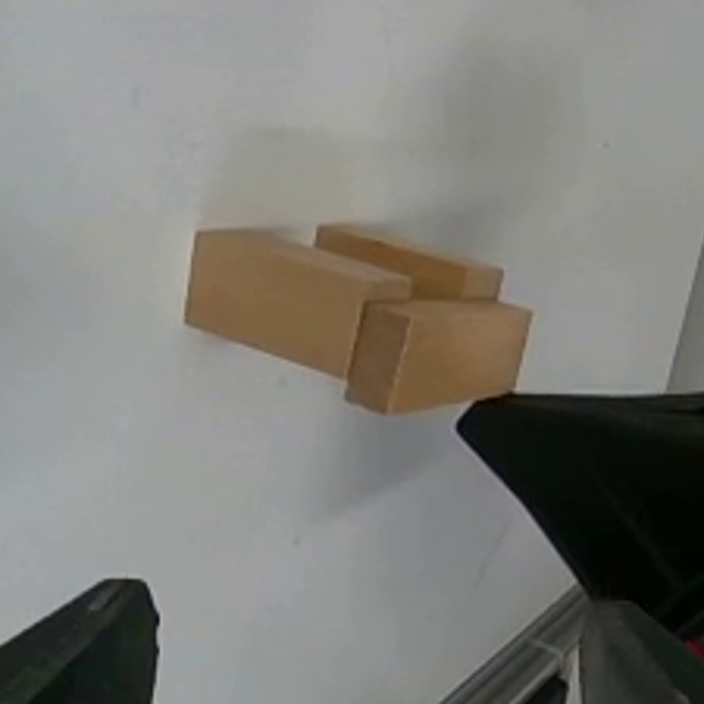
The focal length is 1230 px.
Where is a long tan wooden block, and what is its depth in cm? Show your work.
Pixel: (280, 295)
Endpoints: (275, 353), (309, 249)
Apparent span = √((309 − 275)² + (353 − 249)²) = 109 px
Real span ≈ 2.7 cm
Depth = focal length × real span / apparent span = 1230 × 2.7 / 109 = 30.5 cm
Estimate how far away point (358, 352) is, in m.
0.294
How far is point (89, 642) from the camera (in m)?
0.124
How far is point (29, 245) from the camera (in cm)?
25.8
